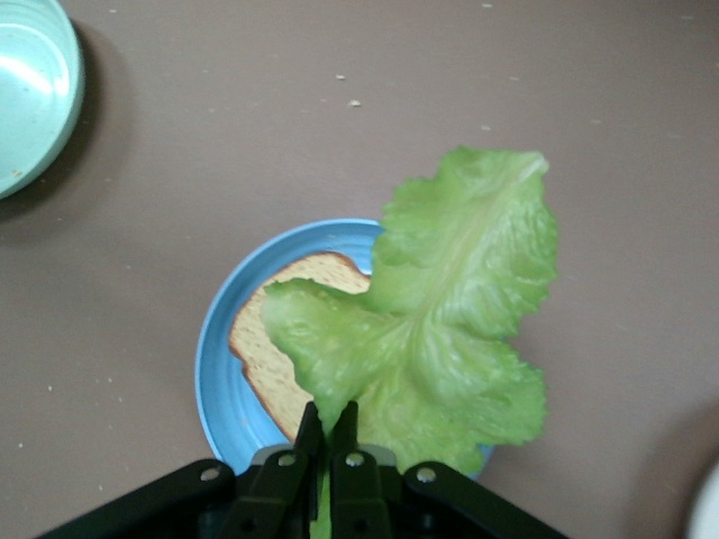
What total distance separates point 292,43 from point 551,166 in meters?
0.221

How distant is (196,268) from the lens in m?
0.326

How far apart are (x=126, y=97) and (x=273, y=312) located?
0.308 meters

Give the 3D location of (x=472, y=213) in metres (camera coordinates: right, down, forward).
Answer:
(0.037, -0.019, 0.145)

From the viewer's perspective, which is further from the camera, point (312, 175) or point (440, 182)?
point (312, 175)

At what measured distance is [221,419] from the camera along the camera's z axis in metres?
0.292

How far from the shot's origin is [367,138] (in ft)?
1.068

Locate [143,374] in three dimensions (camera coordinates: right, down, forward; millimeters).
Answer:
(-162, 76, 320)

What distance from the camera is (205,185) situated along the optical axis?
336mm

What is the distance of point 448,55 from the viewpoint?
328 mm

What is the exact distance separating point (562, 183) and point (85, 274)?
364 mm

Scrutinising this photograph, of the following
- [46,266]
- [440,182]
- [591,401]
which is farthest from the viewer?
[46,266]

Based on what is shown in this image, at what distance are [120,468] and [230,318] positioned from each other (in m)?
0.139

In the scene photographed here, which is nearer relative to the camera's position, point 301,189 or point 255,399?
point 255,399

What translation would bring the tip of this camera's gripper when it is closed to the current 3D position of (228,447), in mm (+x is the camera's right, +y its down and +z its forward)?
(-78, 57, 123)

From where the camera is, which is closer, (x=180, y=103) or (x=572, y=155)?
(x=572, y=155)

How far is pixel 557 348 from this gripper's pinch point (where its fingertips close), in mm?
189

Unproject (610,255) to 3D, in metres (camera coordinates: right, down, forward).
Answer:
(0.169, -0.011, 0.294)

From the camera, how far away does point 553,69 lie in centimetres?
31.7

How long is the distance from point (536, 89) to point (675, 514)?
0.295 meters

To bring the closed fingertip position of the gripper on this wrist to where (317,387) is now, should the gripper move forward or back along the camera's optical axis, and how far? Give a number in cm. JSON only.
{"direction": "back", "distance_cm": 1.9}

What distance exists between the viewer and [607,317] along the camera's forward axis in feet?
0.946

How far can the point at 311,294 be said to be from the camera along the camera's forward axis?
152 mm

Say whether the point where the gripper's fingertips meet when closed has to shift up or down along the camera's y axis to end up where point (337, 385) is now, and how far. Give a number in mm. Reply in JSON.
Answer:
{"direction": "up", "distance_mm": 22}

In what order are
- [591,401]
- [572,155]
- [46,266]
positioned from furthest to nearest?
[46,266] → [572,155] → [591,401]

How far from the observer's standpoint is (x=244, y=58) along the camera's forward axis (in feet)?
1.141

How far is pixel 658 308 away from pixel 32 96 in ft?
1.632
